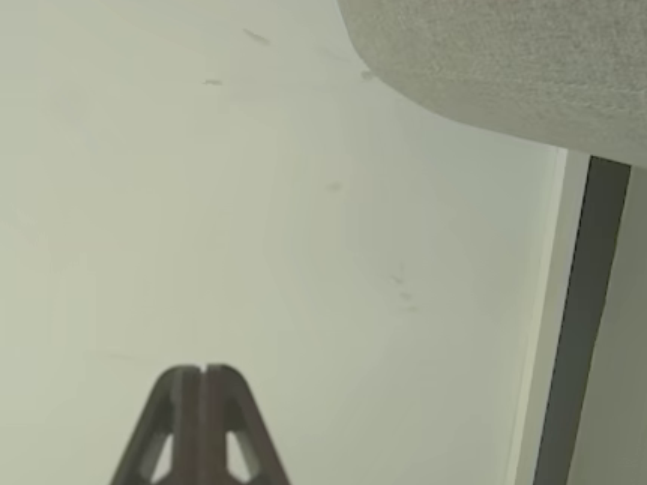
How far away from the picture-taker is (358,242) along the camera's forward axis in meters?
0.670

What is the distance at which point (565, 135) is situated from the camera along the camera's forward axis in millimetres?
312

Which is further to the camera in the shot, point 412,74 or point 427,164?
point 427,164

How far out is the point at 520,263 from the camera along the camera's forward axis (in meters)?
0.716

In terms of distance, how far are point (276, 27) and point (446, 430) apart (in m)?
0.416

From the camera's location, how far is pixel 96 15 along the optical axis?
568 mm

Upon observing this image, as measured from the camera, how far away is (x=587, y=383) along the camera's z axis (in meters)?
0.784

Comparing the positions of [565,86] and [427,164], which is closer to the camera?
[565,86]

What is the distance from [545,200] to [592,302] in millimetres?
117

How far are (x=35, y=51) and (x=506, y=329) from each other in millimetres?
485

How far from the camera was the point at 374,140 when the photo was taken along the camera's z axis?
649mm

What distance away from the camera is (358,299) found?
685 mm

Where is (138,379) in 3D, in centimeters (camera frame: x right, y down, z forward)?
(-16.9, 12.3, 65.0)

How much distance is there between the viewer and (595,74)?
0.247 m

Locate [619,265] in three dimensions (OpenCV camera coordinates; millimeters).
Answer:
(280, 24, 749)

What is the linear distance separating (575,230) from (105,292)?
1.393ft

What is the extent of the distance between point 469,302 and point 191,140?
0.299 m

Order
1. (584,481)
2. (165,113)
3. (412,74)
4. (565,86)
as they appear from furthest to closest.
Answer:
(584,481) → (165,113) → (412,74) → (565,86)

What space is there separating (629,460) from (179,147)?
516 millimetres

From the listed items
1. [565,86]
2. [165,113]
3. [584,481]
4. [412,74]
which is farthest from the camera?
[584,481]

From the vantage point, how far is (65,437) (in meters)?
0.648

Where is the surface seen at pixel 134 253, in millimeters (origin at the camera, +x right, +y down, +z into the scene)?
(-162, 8, 621)

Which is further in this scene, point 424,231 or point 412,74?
point 424,231
